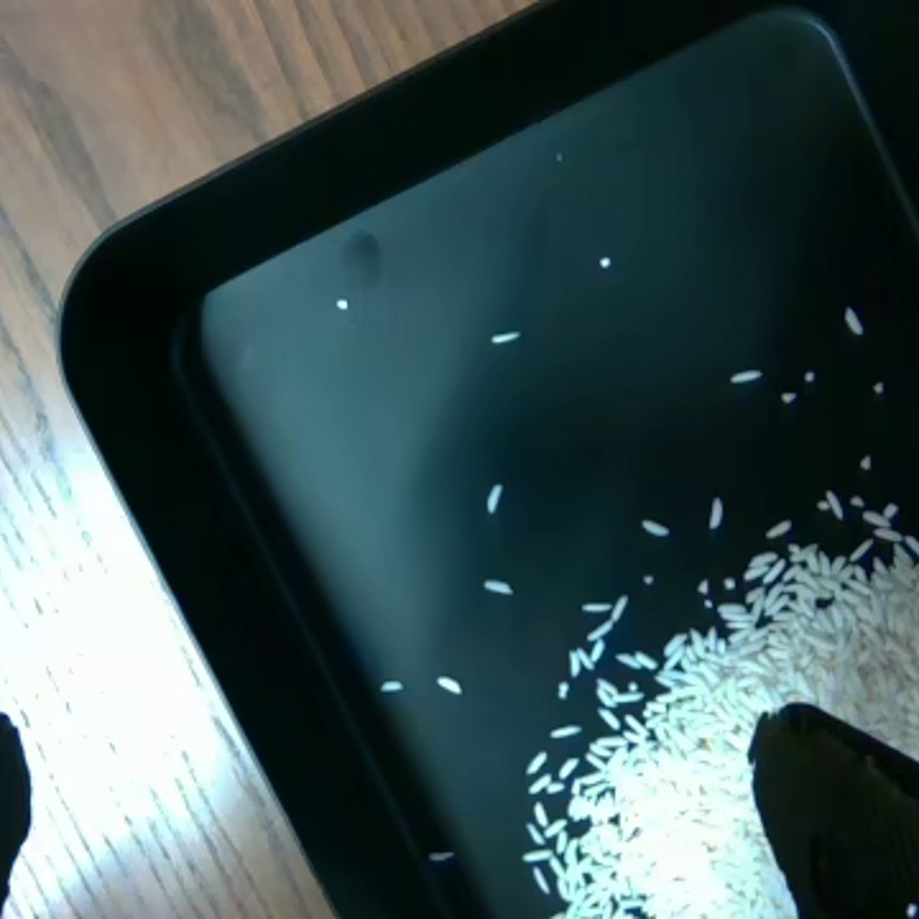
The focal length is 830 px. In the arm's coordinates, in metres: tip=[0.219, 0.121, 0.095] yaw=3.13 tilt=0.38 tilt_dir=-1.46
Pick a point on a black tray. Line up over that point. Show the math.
Black tray: pixel (813, 156)
Spot straight below the gripper: (401, 570)
Offset right in the picture ≈ 0.090 m
Offset up in the picture ≈ 0.094 m
Picture right, in the arm's axes = (cos(yaw), sin(yaw)) = (cos(3.13), sin(3.13)) = (-1.000, 0.012)
Picture up, in the arm's axes = (-sin(yaw), cos(yaw)) = (-0.012, -1.000)
Move = offset right · picture right + offset up · picture up = 0.090 · (-1.000, 0.012) + 0.094 · (-0.012, -1.000) = (-0.091, -0.093) m
Target = tip + move = (0.219, 0.121) + (-0.091, -0.093) = (0.128, 0.028) m
Distance to move = √((-0.091)² + (-0.093)²) = 0.130 m
Lined up to begin with (within 0.02 m)? 0.130 ≥ 0.02, so no
